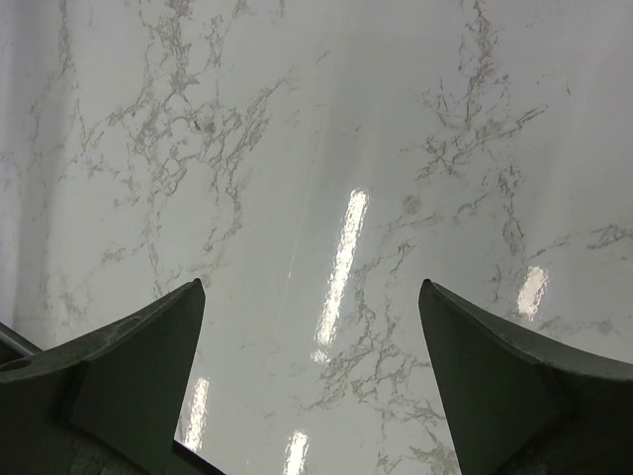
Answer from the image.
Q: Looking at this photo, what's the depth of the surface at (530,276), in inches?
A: 9.4 in, roughly.
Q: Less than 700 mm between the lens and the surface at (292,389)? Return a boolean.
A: true
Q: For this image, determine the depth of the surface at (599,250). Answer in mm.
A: Estimated at 222 mm.
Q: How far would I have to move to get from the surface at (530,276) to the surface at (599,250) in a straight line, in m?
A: Roughly 0.039 m in a straight line.
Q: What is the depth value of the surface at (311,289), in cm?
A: Roughly 30.4 cm from the viewpoint.
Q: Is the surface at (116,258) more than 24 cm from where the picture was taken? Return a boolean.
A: true
